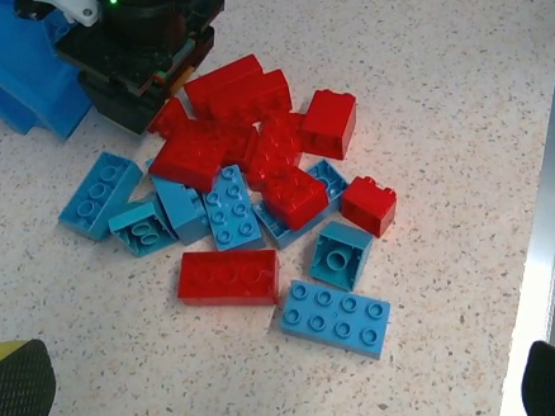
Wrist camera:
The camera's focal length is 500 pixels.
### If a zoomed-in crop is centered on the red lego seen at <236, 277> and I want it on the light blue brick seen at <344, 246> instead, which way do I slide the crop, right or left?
Right.

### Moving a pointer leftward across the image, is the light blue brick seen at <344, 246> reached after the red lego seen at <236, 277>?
No.

